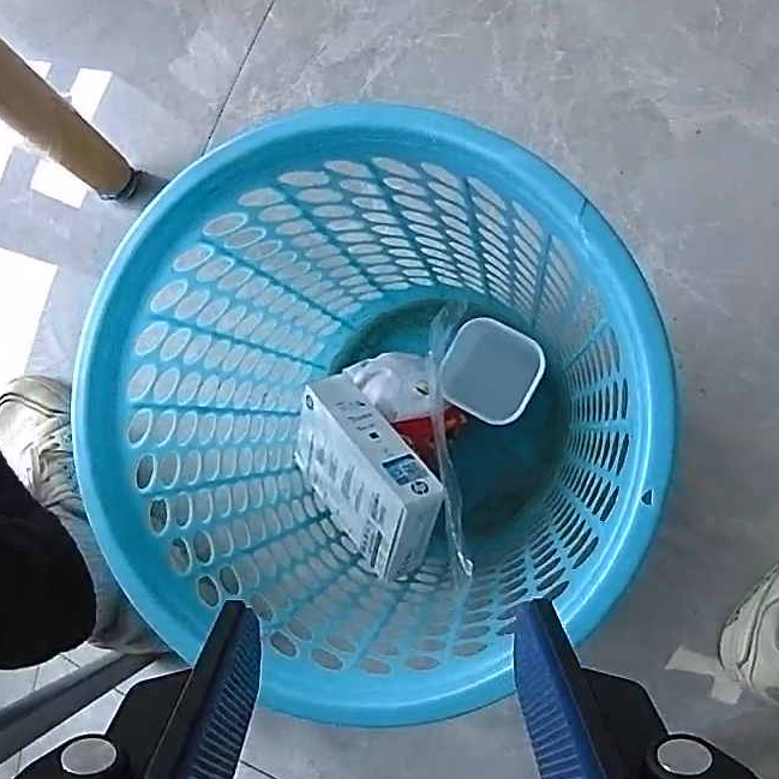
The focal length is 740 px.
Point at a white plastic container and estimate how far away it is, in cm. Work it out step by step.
Location: (492, 366)
Endpoints: (449, 348), (533, 394)
Size in pixels = sqrt((533 - 449)^2 + (394 - 348)^2) = 96 px
Physical size: about 6.3 cm
Distance from the camera = focal length * physical size / size in pixels = 740 * 6.3 / 96 = 48.6 cm
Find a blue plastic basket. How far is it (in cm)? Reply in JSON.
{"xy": [312, 246], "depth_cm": 41.7}
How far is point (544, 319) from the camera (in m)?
0.454
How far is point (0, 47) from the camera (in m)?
0.368
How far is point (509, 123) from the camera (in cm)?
53.8
